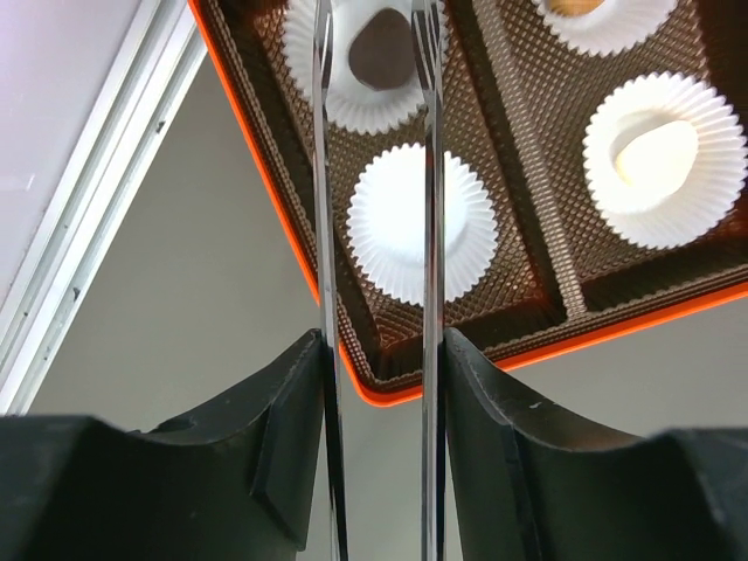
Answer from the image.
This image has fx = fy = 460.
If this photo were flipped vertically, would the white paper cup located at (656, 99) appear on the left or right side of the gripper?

Right

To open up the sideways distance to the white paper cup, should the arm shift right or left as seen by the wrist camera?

Left

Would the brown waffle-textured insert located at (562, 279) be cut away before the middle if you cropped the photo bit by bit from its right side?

Yes

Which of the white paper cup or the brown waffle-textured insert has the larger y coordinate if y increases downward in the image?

The brown waffle-textured insert

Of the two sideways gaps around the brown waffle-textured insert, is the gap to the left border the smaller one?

No

